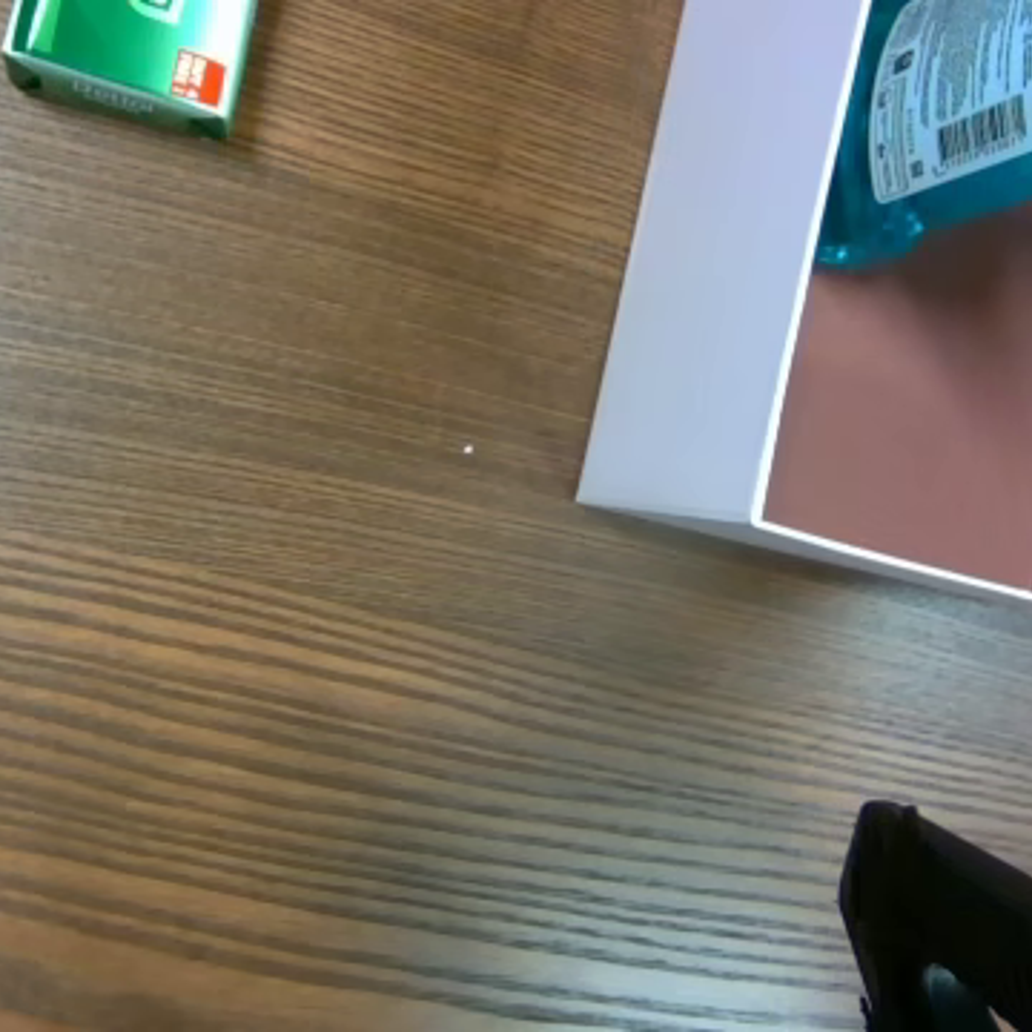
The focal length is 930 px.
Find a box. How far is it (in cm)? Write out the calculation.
Position in the image: (144, 58)
Opposite edges: (10, 68), (242, 68)
Size in the image = 242 - 10 = 232 px
Physical size ≈ 5.8 cm
Depth = focal length * physical size / size in the image = 930 * 5.8 / 232 = 23.2 cm
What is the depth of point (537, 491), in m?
0.293
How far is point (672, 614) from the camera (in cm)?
30.7
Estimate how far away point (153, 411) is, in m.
0.263
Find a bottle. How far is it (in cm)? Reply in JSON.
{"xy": [1021, 98], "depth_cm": 22.1}
